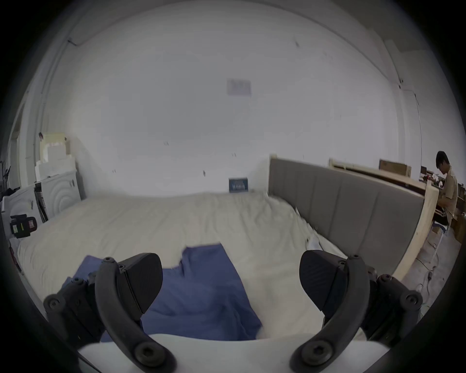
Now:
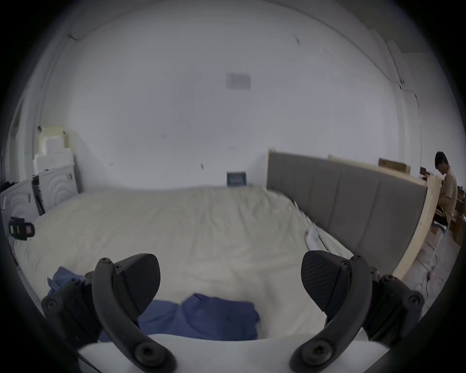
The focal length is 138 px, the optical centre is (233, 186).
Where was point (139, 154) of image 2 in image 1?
[141, 160]
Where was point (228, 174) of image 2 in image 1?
[230, 180]
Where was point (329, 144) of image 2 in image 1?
[330, 148]
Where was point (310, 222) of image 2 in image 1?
[311, 229]
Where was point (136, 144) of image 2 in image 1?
[139, 151]
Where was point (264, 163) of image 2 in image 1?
[266, 169]
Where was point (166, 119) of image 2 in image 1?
[167, 126]
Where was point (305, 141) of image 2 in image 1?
[305, 146]
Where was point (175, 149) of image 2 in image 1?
[177, 156]
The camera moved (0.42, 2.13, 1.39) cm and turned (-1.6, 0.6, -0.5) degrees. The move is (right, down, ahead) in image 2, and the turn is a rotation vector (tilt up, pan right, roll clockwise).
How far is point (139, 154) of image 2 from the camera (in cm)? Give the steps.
In image 1: (141, 160)
Lens distortion: too large to triangulate
Estimated depth ≈ 107.3 cm
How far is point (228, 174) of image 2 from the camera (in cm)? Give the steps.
In image 1: (230, 180)
Lens distortion: small
Without the rotation = (230, 180) rotated by (1.6, -0.6, 0.5) degrees = (229, 176)
Shift in y = 176 − 174 = 2 px, too small to triangulate
Estimated depth ≈ 125.4 cm
